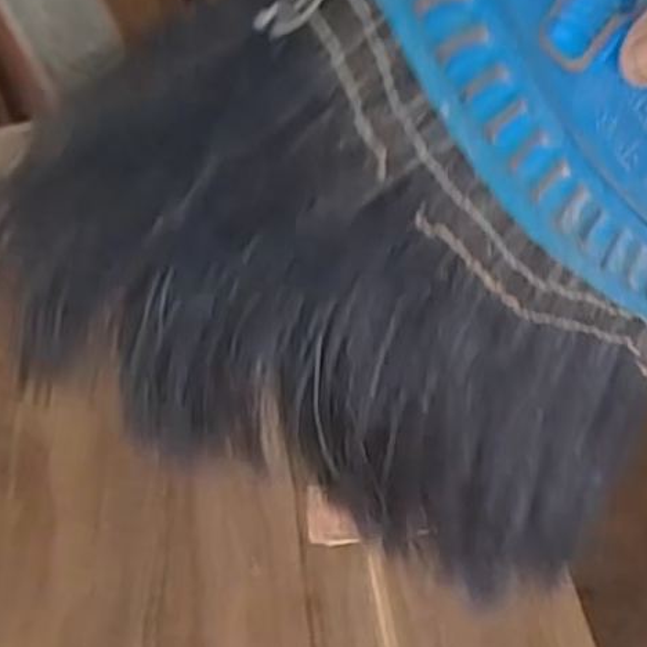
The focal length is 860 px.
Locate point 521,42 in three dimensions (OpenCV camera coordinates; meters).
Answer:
(0.064, -0.090, 0.267)

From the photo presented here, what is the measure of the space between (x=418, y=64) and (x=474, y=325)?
10.5 cm

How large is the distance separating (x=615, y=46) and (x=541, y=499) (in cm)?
19.8

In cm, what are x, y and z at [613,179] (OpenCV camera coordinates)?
(10.9, -5.5, 30.8)

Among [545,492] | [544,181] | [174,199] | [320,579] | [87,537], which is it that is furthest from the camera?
[87,537]

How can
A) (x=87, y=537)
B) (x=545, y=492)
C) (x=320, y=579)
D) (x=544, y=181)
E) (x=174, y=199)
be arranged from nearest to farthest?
(x=174, y=199) < (x=544, y=181) < (x=545, y=492) < (x=320, y=579) < (x=87, y=537)

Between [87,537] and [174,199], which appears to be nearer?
[174,199]

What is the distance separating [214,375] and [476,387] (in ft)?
0.348

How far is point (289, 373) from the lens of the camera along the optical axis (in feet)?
1.001

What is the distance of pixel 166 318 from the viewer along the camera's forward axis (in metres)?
0.277

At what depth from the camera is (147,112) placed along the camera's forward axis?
0.246m

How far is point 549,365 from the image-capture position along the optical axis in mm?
348

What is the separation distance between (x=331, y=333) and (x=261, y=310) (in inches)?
0.95

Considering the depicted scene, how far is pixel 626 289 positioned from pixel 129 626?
1.163 feet

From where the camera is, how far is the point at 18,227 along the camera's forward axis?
249mm

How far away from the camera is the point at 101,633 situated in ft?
1.737

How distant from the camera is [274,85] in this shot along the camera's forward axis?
25.3 cm

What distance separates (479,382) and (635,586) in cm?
114.2

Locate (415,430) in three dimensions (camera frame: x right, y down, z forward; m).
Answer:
(0.037, 0.042, 0.334)

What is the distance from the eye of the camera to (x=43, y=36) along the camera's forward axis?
206.1cm

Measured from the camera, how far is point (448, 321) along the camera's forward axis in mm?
321

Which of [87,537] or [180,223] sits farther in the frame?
[87,537]

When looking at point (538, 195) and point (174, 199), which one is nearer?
point (174, 199)
